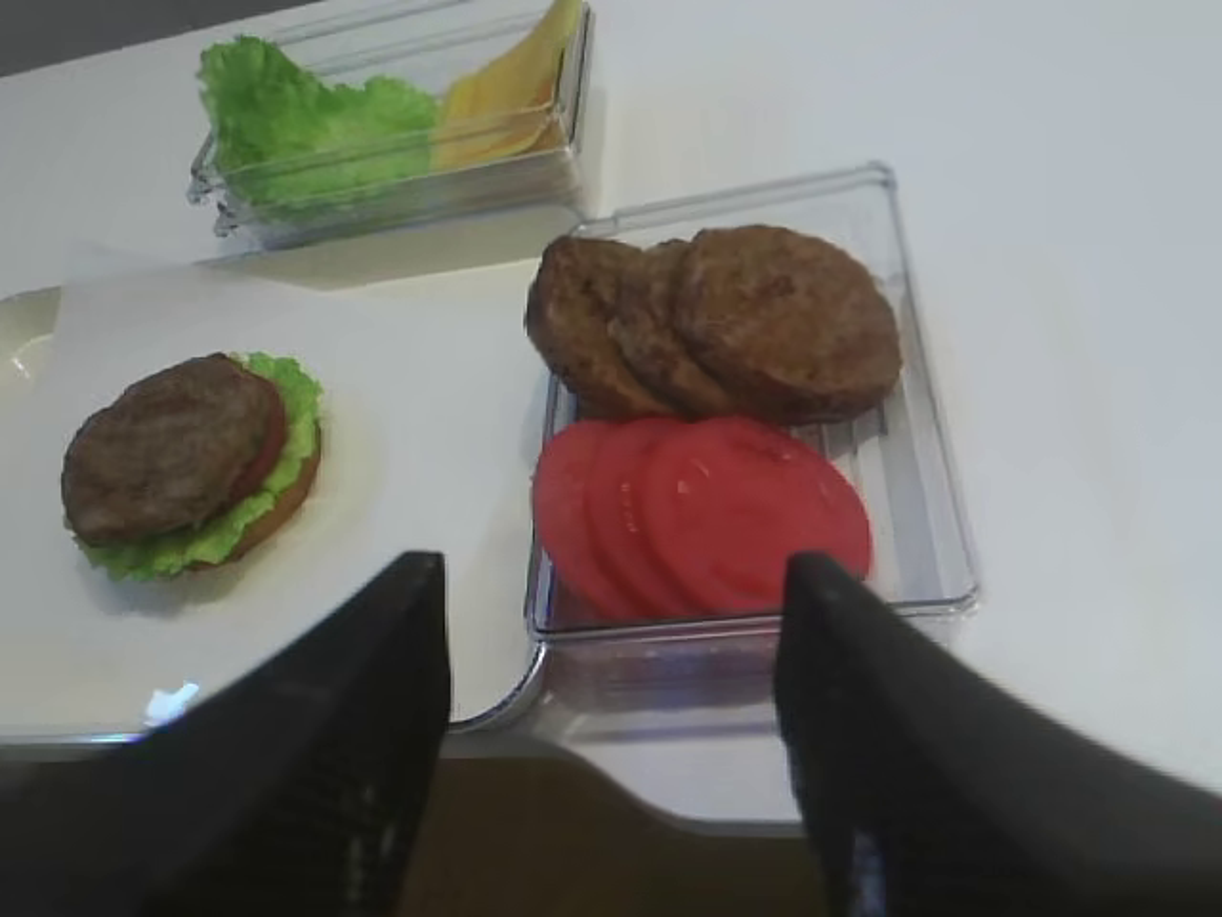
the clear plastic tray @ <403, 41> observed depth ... 543 millimetres
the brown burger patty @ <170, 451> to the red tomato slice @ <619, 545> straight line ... 206 millimetres
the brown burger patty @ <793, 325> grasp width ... 88 millimetres
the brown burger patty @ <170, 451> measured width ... 91 millimetres
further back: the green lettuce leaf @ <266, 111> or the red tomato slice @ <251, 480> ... the green lettuce leaf
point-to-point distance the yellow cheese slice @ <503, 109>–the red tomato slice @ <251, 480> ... 217 millimetres
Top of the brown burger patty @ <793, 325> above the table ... 57 millimetres
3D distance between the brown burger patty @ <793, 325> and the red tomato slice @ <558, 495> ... 112 millimetres
